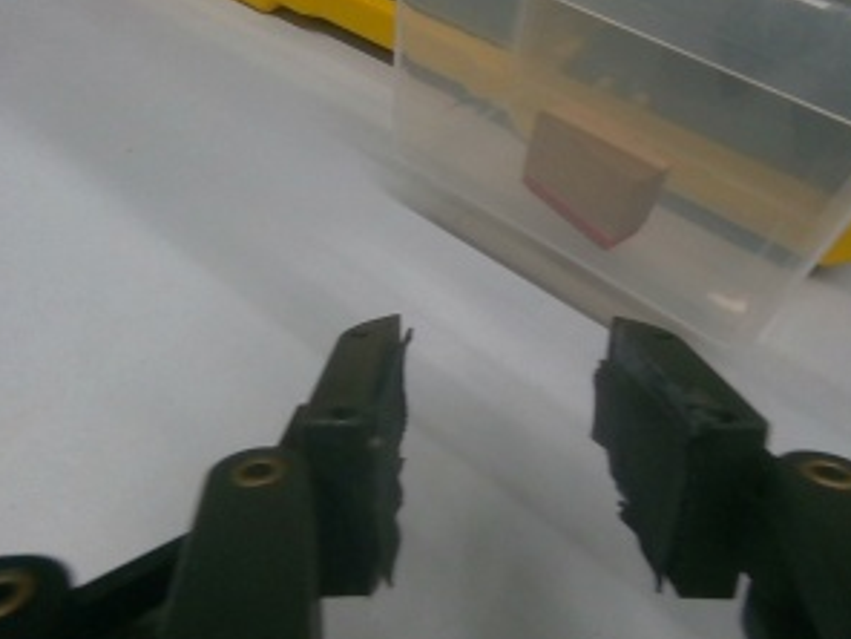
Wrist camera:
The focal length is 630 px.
will need to grip the small brown block, how wide is it
Round it. Answer: 3 cm
Estimate the distance between the camera and the small brown block. Round it. Answer: 15 cm
